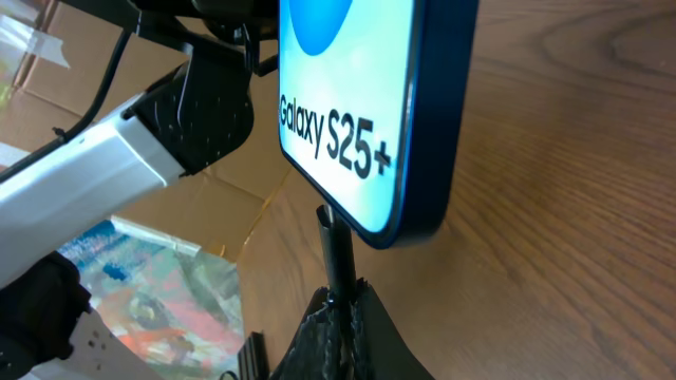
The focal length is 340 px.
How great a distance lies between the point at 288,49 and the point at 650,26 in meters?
0.393

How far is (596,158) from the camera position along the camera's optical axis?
0.981 feet

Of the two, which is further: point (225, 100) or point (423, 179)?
point (225, 100)

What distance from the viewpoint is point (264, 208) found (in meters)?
0.972

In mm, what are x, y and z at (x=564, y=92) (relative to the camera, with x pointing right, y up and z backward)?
(239, 100, -353)

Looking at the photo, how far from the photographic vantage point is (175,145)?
0.697ft

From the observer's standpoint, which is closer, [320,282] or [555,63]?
[555,63]

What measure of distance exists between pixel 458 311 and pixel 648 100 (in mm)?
249

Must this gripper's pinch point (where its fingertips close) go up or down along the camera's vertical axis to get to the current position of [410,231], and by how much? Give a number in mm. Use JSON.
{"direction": "up", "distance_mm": 29}

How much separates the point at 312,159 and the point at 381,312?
0.123ft

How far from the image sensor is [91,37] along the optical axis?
72.8cm

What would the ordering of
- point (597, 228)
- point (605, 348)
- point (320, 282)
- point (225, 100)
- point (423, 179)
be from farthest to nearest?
point (320, 282)
point (597, 228)
point (605, 348)
point (225, 100)
point (423, 179)

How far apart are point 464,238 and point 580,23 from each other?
26.9 centimetres

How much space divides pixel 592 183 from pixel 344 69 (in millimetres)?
324

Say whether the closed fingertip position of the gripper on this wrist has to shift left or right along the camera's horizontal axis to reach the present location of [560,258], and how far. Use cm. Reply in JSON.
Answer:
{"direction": "right", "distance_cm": 19.2}

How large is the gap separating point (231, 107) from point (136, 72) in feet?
2.231

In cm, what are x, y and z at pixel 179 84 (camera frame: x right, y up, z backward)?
(-9.2, 6.1, -20.2)

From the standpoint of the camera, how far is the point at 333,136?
6.3 cm

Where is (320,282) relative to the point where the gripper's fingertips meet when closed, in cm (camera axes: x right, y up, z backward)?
(-2.4, -12.3, -48.1)

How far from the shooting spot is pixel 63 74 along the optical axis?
735 mm

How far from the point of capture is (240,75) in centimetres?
20.3

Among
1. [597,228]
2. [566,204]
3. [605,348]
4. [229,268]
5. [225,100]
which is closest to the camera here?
[225,100]

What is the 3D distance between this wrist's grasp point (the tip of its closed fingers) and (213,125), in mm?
157

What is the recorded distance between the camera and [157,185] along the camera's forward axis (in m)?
0.225

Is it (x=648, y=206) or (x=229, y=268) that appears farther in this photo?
(x=229, y=268)

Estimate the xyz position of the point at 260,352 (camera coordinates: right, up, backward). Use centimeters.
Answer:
(-13.6, -29.9, -62.4)

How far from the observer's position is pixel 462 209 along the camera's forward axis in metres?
0.399
